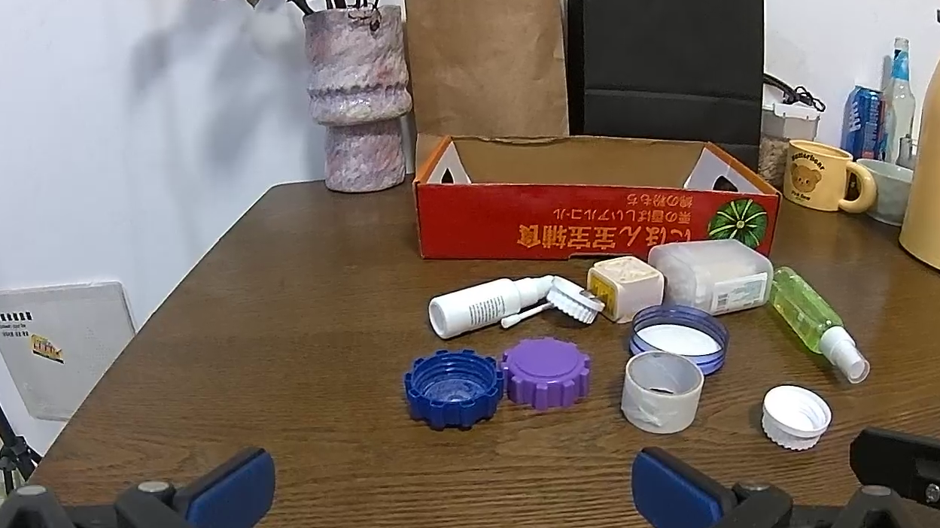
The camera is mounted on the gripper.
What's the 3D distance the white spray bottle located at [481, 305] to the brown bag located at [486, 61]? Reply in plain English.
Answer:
I get 44.5cm.
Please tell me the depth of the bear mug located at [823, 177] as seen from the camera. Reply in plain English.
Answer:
Roughly 60.6cm.
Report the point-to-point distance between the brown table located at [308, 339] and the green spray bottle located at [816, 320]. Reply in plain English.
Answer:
Best guess: 36.7cm.
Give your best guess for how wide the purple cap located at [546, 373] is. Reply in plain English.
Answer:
Looks like 4.9cm.
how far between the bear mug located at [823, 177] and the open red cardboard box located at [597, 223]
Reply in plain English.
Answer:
Around 39.7cm, point to point.
